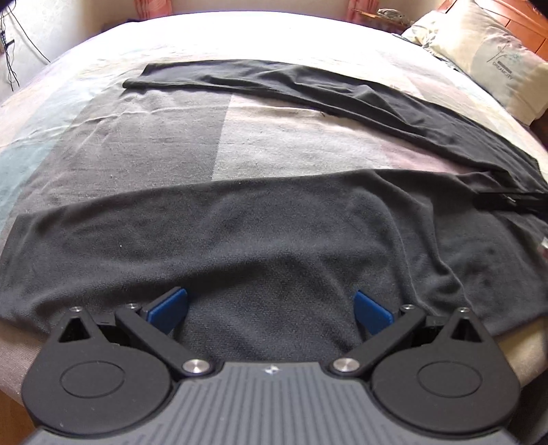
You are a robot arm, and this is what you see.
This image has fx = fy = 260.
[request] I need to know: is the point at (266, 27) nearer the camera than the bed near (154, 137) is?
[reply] no
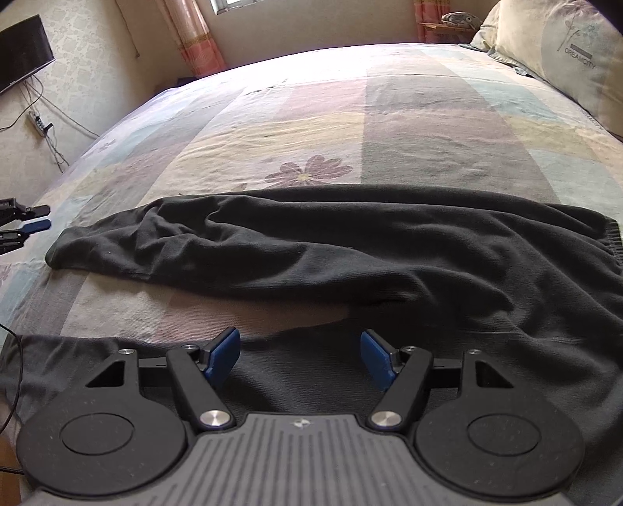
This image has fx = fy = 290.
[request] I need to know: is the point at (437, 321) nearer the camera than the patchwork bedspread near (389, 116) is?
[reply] yes
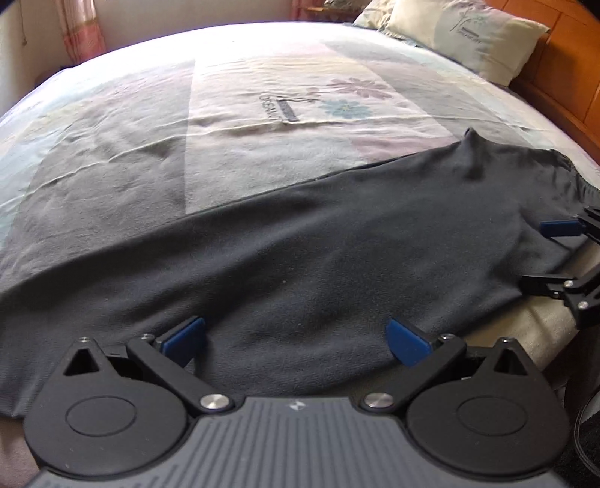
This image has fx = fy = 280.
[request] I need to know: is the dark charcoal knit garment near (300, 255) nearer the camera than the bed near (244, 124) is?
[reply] yes
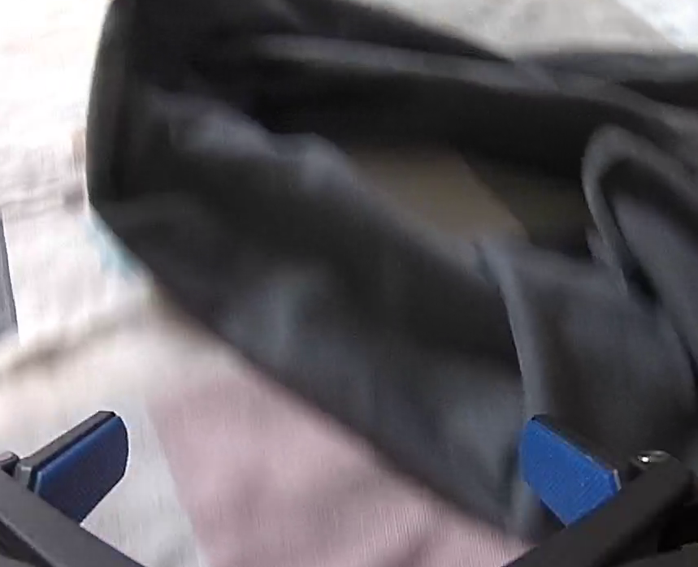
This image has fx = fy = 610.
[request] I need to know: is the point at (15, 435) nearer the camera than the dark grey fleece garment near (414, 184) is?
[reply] yes
